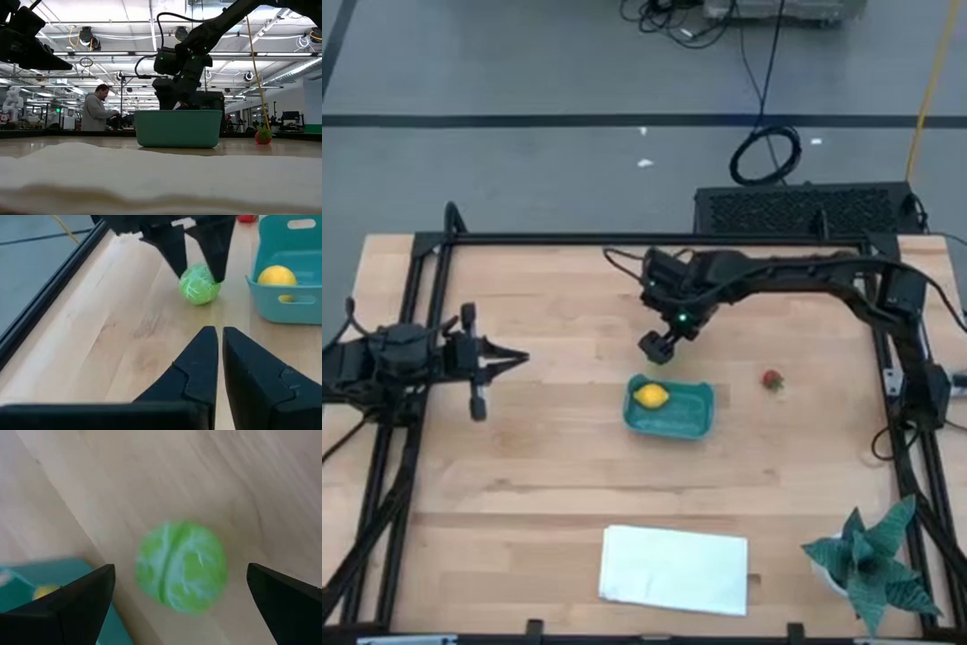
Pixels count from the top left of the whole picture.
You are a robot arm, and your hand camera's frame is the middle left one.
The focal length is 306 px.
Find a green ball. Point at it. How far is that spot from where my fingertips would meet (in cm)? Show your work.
Where the fingertips would meet: at (221, 343), depth ~ 11.0 cm
Green ball: at (200, 287), depth ~ 36.1 cm
Forward = object depth - fingertip depth = 36.1 - 11.0 = 25.1 cm
Right of the fingertips ~ -0.2 cm
Down from the fingertips ~ -2.2 cm
Distance = sqrt(forward**2 + right**2 + down**2) = sqrt(25.1**2 + (-0.2)**2 + (-2.2)**2) = 25.2 cm
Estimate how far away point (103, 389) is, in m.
0.315
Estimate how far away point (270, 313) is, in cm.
32.2
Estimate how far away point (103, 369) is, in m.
0.338
